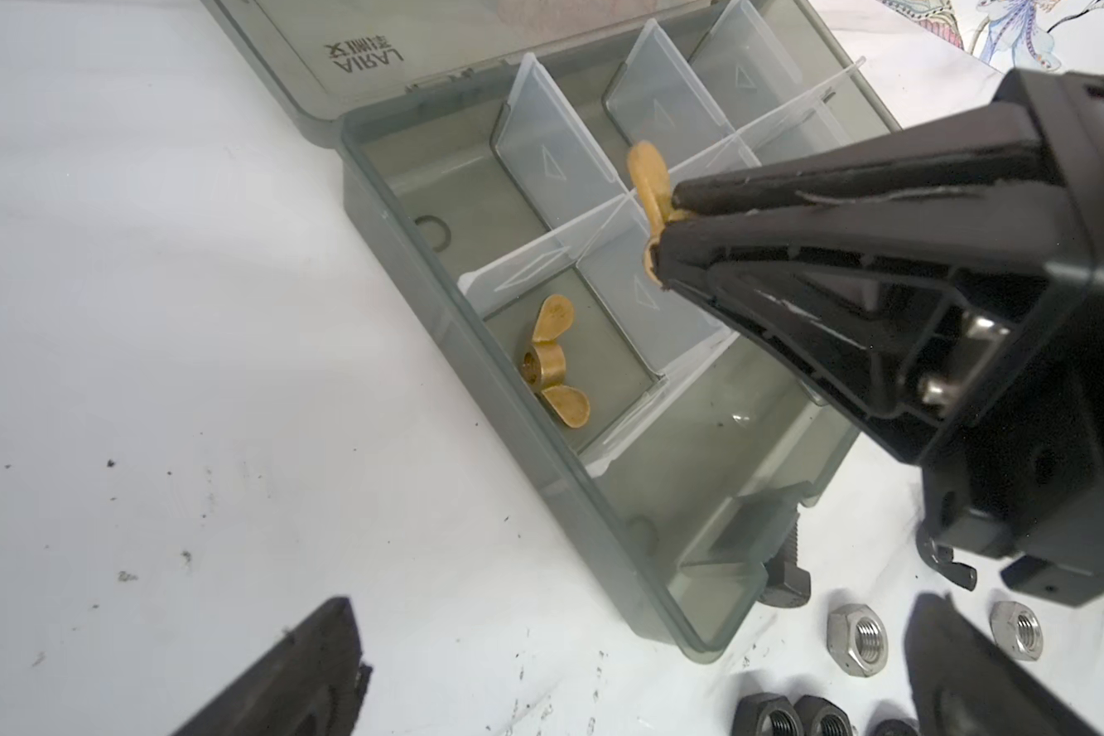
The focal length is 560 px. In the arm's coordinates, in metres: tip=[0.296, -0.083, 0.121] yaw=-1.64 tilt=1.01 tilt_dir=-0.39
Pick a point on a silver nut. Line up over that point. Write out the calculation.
Silver nut: at (855, 634)
Spot straight below the gripper: (474, 622)
Offset right in the picture ≈ 0.162 m
Offset up in the picture ≈ -0.007 m
Picture right, in the arm's axes = (cos(yaw), sin(yaw)) = (cos(-1.64), sin(-1.64)) = (-0.069, -0.998)
Picture up, in the arm's axes = (-sin(yaw), cos(yaw)) = (0.998, -0.069)
Move = offset right × picture right + offset up × picture up = 0.162 × (-0.069, -0.998) + (-0.007) × (0.998, -0.069) = (-0.018, -0.161) m
Goal = tip + move = (0.296, -0.083) + (-0.018, -0.161) = (0.278, -0.244) m
Length of the move = √((-0.018)² + (-0.161)²) = 0.162 m
Lined up to begin with (within 0.02 m)? 0.162 ≥ 0.02, so no
